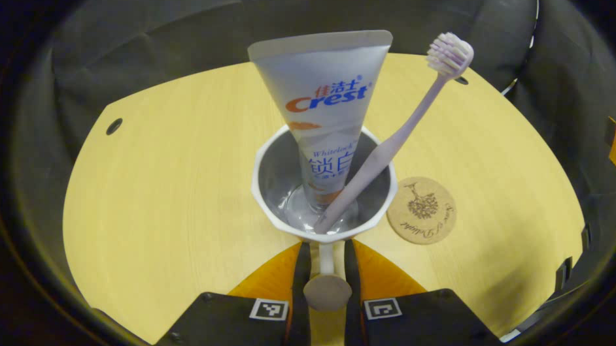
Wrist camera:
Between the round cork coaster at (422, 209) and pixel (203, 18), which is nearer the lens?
round cork coaster at (422, 209)
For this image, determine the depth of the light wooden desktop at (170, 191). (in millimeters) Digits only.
243
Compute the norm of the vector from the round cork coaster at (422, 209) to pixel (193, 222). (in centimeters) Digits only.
27.7
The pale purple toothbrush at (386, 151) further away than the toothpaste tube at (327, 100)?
yes
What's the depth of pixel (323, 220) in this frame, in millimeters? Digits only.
138
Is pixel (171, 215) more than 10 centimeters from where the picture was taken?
yes
